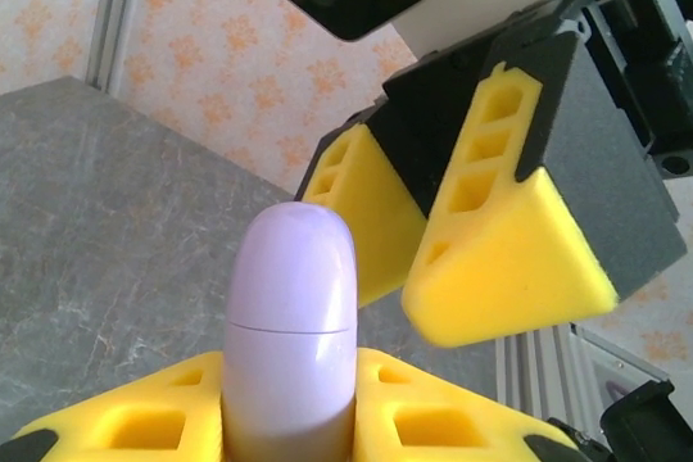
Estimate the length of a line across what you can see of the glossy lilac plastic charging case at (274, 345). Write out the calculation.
Actual span ~ 1.9 cm
Edges: (224, 342), (356, 350)
Apparent span = sqrt((356 - 224)**2 + (350 - 342)**2) = 132 px
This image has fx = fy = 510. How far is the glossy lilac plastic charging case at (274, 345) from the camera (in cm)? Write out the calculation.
Distance from the camera = focal length * actual span / apparent span = 510 * 1.9 / 132 = 7.3 cm
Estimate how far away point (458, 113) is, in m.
0.163
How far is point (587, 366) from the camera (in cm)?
63.2
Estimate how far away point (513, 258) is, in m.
0.099
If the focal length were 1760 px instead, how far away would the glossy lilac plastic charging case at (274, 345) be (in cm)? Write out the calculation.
Distance from the camera = focal length * actual span / apparent span = 1760 * 1.9 / 132 = 25.3 cm
